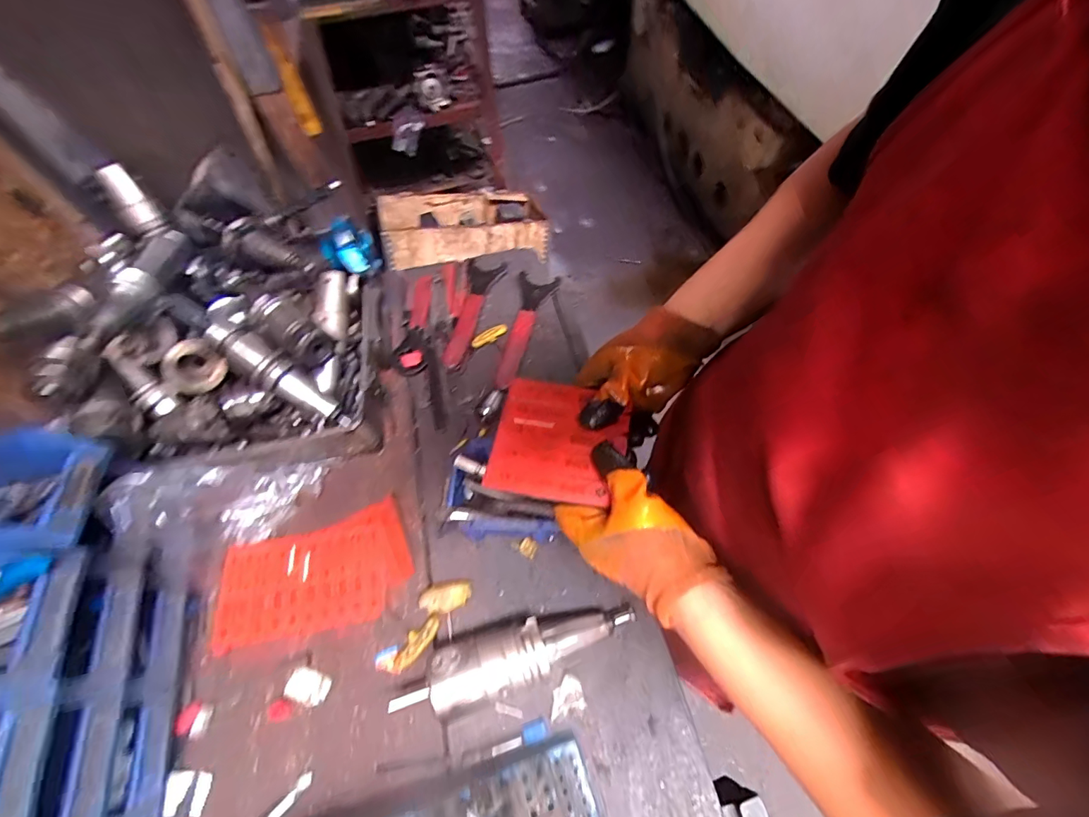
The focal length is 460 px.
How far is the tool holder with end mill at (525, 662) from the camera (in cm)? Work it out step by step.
Endpoints: (388, 705), (630, 605)
True span ~ 26.4 cm
Span in the image = sqrt((630 - 388)**2 + (705 - 605)**2) = 262 px
Distance from the camera = focal length * true span / span in the image = 460 * 26.4 / 262 = 46.4 cm
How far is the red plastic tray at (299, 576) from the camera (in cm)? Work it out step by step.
Endpoints: (210, 612), (410, 549)
True span ~ 23.4 cm
Span in the image = sqrt((410 - 210)**2 + (612 - 549)**2) = 210 px
Distance from the camera = focal length * true span / span in the image = 460 * 23.4 / 210 = 51.3 cm
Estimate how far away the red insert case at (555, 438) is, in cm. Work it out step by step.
Endpoints: (499, 417), (626, 449)
True span ~ 11.8 cm
Span in the image = sqrt((626 - 499)**2 + (449 - 417)**2) = 131 px
Distance from the camera = focal length * true span / span in the image = 460 * 11.8 / 131 = 41.4 cm
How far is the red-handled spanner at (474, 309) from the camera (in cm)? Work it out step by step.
Endpoints: (502, 263), (453, 369)
True span ~ 18.2 cm
Span in the image = sqrt((502 - 453)**2 + (369 - 263)**2) = 117 px
Distance from the camera = focal length * true span / span in the image = 460 * 18.2 / 117 = 71.6 cm
